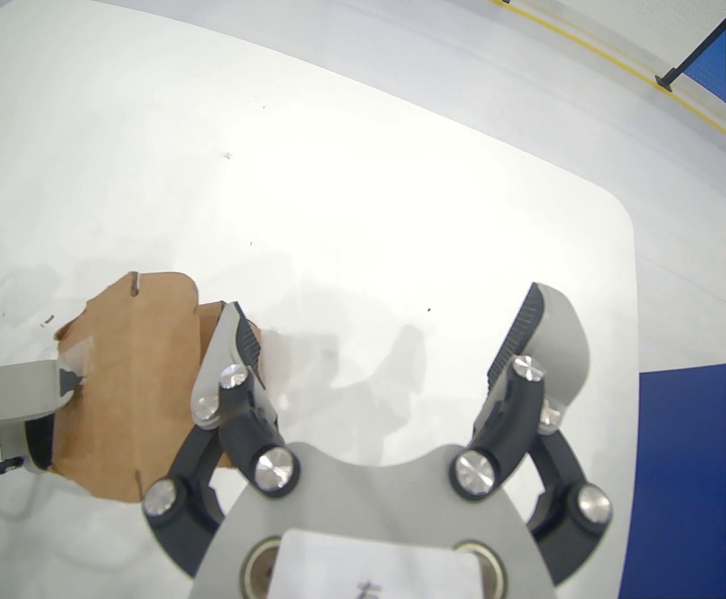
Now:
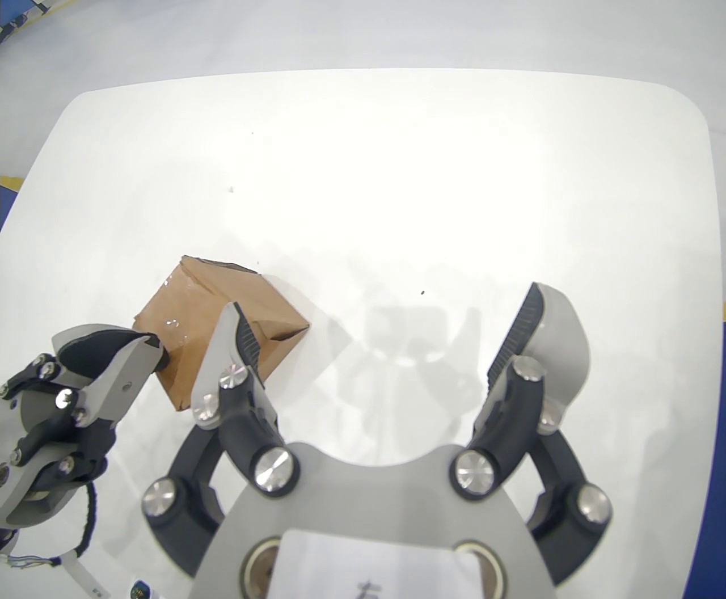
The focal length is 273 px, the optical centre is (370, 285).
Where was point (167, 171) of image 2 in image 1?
[134, 112]
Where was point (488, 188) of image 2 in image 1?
[483, 232]
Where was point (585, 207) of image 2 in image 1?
[550, 265]
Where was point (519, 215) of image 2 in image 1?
[505, 260]
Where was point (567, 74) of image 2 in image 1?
[541, 161]
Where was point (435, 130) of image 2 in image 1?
[443, 171]
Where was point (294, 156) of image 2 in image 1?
[305, 149]
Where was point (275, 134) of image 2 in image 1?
[285, 119]
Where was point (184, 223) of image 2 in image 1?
[147, 178]
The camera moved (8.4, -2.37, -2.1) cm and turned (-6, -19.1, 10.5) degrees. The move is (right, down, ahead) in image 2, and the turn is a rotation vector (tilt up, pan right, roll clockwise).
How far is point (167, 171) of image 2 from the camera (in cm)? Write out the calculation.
In image 1: (134, 112)
Lens distortion: too large to triangulate
Depth ~ 34.8 cm
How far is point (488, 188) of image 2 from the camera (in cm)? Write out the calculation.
In image 1: (483, 232)
Lens distortion: small
Corrected for the turn = (483, 232) rotated by (6, 19.1, -10.5) degrees = (599, 150)
Disparity in x = 599 - 488 = 111 px
Pixels from centre = 599 - 370 = 229 px
Depth = (focal length * move right - pixels from centre * move ahead) / disparity = (273 * 8.4 - 229 * (-2.1)) / 111 = (2293.2 - (-480.9)) / 111 = 2774.1 / 111 = 25.0 cm
